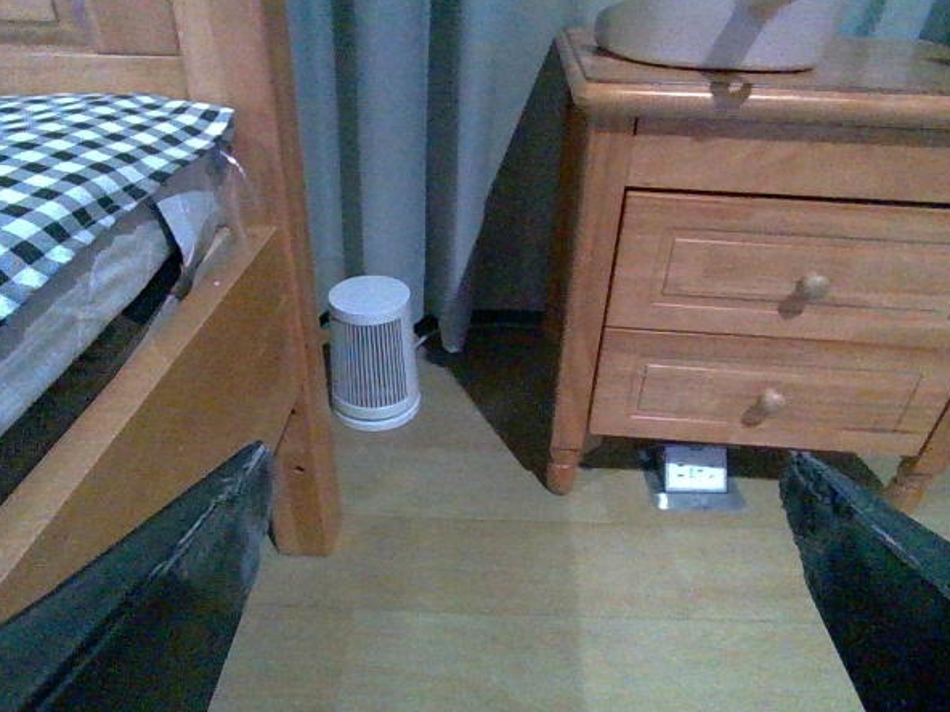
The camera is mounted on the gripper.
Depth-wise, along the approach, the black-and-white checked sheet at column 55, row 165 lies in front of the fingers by 0.235 m.
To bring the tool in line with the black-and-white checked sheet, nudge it left.
